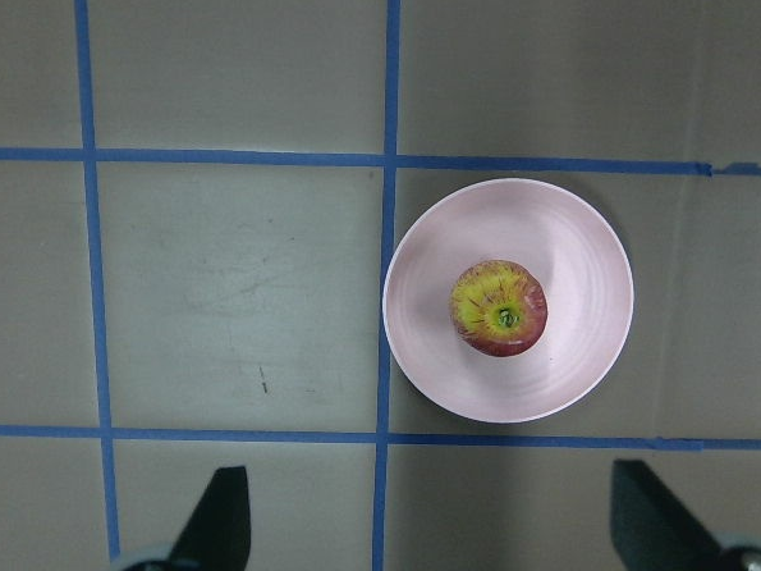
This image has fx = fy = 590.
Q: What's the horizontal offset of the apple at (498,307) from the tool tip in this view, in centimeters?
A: right by 7.3cm
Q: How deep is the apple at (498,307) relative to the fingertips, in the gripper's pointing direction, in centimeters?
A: 26.5cm
